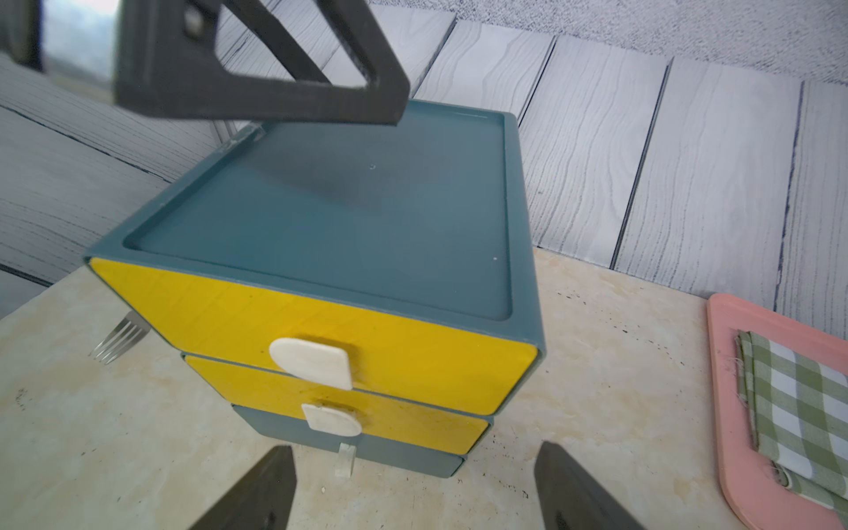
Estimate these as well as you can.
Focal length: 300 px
Operator: Approach-axis distance from fingertips to the fork at (130, 330), please. Tell me briefly.
Robot: 21.0 cm forward.
Operator: State whether the fork at (130, 330) appears left or right of the gripper. Tell me briefly.
Robot: Looks like left.
Operator: Along the approach direction, how far must the gripper still advance to reach the yellow drawer at (404, 422)? Tell me briefly.
Robot: 6.8 cm forward.
